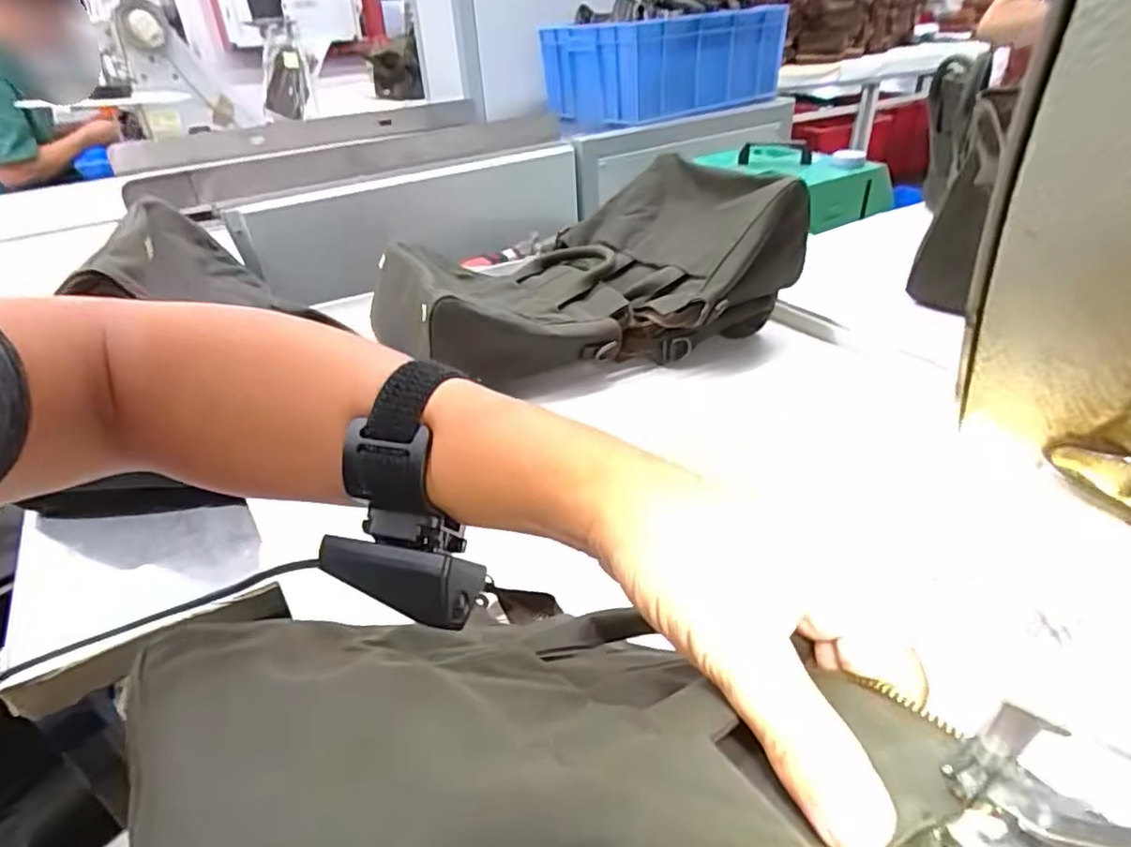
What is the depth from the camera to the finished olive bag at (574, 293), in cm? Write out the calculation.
Edges: (375, 335), (809, 193)
Actual size across the line of sight ≈ 49.9 cm
Size in the image = √((809 − 375)² + (335 − 193)²) = 457 px
Focal length ≈ 640 px
Depth = focal length × actual size ÷ size in the image = 640 × 49.9 ÷ 457 = 69.9 cm
